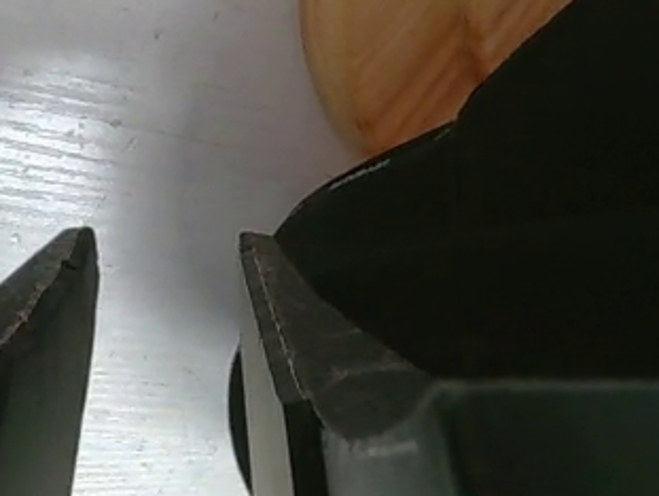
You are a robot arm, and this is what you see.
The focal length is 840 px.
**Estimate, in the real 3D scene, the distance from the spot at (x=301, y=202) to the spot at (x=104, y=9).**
about 70 millimeters

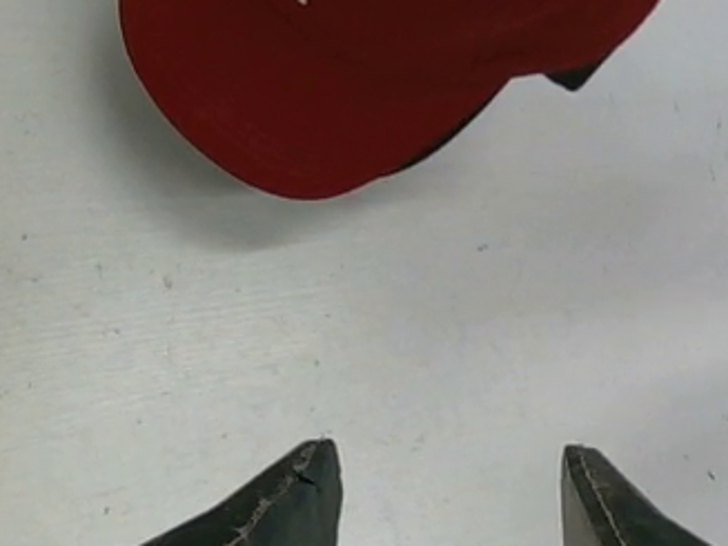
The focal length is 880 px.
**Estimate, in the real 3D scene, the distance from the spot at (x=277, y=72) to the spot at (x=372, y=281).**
about 158 millimeters

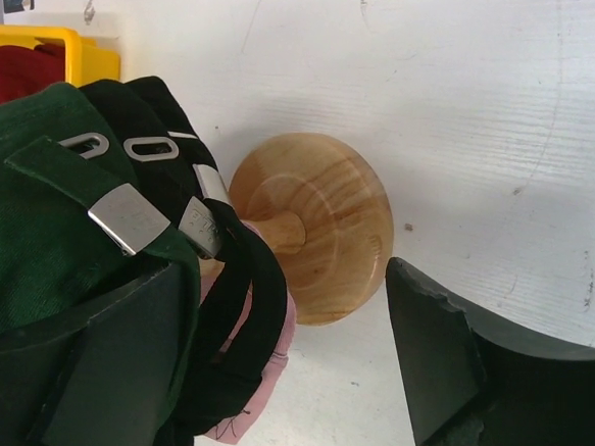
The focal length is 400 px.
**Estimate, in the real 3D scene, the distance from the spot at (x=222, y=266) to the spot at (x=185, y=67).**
about 311 millimeters

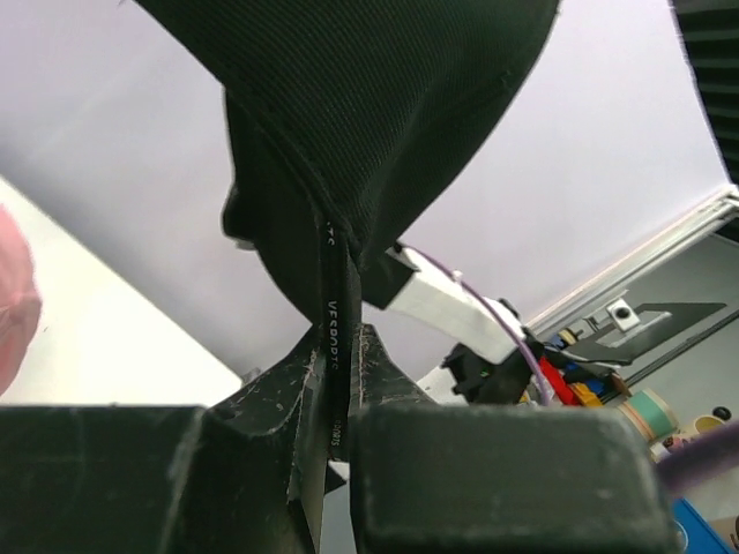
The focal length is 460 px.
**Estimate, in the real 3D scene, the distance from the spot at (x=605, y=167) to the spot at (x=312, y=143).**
about 855 millimeters

